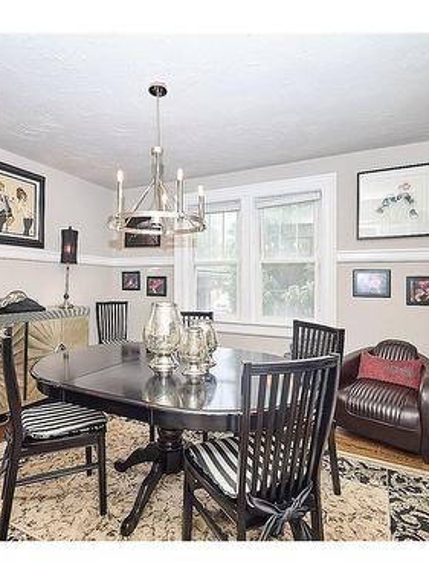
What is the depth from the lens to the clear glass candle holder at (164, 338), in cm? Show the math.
Edge pixels: (167, 301), (158, 374)
True size parallel to the image plane ≈ 39.9 cm
Size in pixels = √((167 − 158)² + (374 − 301)²) = 74 px
Focal length ≈ 370 px
Distance from the camera = focal length × true size ÷ size in pixels = 370 × 39.9 ÷ 74 = 199.5 cm
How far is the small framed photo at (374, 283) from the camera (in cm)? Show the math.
Edge pixels: (352, 283), (390, 283)
True size parallel to the image plane ≈ 36.1 cm
Size in pixels = 390 − 352 = 38 px
Distance from the camera = focal length × true size ÷ size in pixels = 370 × 36.1 ÷ 38 = 351.5 cm
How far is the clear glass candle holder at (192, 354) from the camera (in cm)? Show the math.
Edge pixels: (193, 325), (193, 383)
True size parallel to the image plane ≈ 30.2 cm
Size in pixels = 383 − 325 = 58 px
Distance from the camera = focal length × true size ÷ size in pixels = 370 × 30.2 ÷ 58 = 192.7 cm
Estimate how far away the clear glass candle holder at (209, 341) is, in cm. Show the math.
Edge pixels: (201, 319), (214, 365)
True size parallel to the image plane ≈ 27.8 cm
Size in pixels = √((214 − 201)² + (365 − 319)²) = 48 px
Distance from the camera = focal length × true size ÷ size in pixels = 370 × 27.8 ÷ 48 = 214.3 cm
